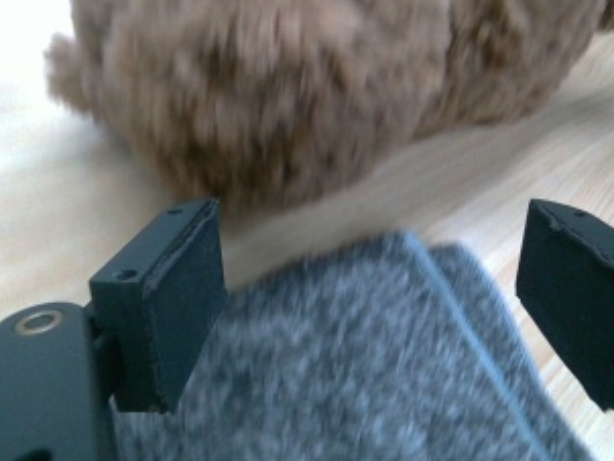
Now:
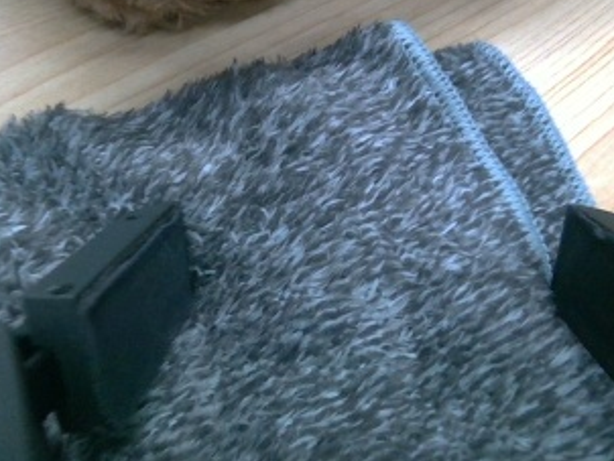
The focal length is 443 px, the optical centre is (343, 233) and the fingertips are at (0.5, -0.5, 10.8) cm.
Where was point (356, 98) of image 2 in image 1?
[383, 286]
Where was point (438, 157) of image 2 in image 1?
[437, 334]
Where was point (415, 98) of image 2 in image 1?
[421, 289]
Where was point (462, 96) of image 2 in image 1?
[448, 286]
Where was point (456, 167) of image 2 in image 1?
[449, 341]
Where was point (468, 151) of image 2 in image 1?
[455, 331]
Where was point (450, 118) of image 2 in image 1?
[443, 306]
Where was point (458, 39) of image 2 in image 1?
[440, 231]
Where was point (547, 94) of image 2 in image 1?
[500, 276]
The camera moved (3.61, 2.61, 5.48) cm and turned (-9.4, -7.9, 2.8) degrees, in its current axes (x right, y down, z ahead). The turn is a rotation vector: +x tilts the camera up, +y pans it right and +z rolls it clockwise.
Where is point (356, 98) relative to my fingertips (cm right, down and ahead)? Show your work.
In image 1: (383, 286)
Lens distortion: small
Corrected for the turn = (383, 286) rotated by (9.4, 7.9, -2.8) degrees = (446, 210)
Disparity in y = 210 − 98 = 112 px
Pixels from centre = 210 − 233 = -23 px
Depth = (focal length × move down − pixels from centre × move ahead) ÷ disparity = (443 × 2.61 − (-23) × 5.48) ÷ 112 = (1156.23 − (-126.04)) ÷ 112 = 1282.27 ÷ 112 = 11.4 cm
Right of the camera = (x − centre x) × depth ÷ focal length = (356 − 343) × 11.4 ÷ 443 = 0.3 cm
Down from the camera = (y − centre y) × depth ÷ focal length = (98 − 233) × 11.4 ÷ 443 = -3.5 cm
From the fingertips = (right, down, depth) − fingertips = (0.3, -3.5, 11.4) − (0.5, -0.5, 10.8) = (-0.2, -3.0, 0.6) cm
Is that point where the fingertips would close? no
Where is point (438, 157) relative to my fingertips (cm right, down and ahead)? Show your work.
In image 1: (437, 334)
Lens distortion: small
Corrected for the turn = (437, 334) rotated by (9.4, 7.9, -2.8) degrees = (503, 256)
Disparity in y = 256 − 157 = 99 px
Pixels from centre = 256 − 233 = 23 px
Depth = (focal length × move down − pixels from centre × move ahead) ÷ disparity = (443 × 2.61 − 23 × 5.48) ÷ 99 = (1156.23 − 126.04) ÷ 99 = 1030.19 ÷ 99 = 10.4 cm
Right of the camera = (x − centre x) × depth ÷ focal length = (438 − 343) × 10.4 ÷ 443 = 2.2 cm
Down from the camera = (y − centre y) × depth ÷ focal length = (157 − 233) × 10.4 ÷ 443 = -1.8 cm
From the fingertips = (right, down, depth) − fingertips = (2.2, -1.8, 10.4) − (0.5, -0.5, 10.8) = (1.7, -1.3, -0.4) cm
Is that point where the fingertips would close? maybe
